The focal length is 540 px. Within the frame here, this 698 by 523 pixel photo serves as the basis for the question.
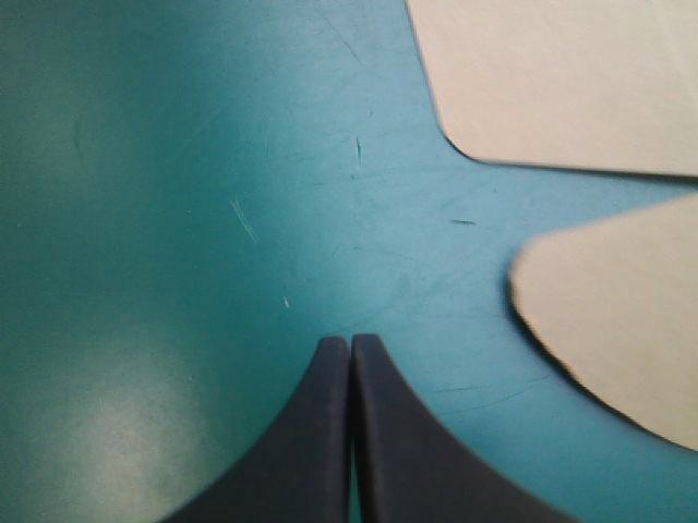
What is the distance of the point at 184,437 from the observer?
18.7cm

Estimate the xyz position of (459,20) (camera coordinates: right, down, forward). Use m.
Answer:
(0.047, -0.088, 0.222)

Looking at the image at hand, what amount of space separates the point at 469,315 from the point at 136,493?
12.9 cm

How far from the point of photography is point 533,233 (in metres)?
0.202

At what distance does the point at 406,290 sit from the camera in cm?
19.8

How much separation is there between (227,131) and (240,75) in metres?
0.024

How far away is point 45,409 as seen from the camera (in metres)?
0.189

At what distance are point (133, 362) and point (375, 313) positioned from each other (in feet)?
0.288

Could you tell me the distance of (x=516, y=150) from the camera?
20.9cm

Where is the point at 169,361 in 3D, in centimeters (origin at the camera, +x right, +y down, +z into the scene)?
(-6.2, 4.5, 19.3)

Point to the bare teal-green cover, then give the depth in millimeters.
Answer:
(164,217), 204 millimeters

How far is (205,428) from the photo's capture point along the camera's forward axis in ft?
0.615

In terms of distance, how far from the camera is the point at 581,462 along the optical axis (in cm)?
18.4

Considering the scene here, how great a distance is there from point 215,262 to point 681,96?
0.628 feet

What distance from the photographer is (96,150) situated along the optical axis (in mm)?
210
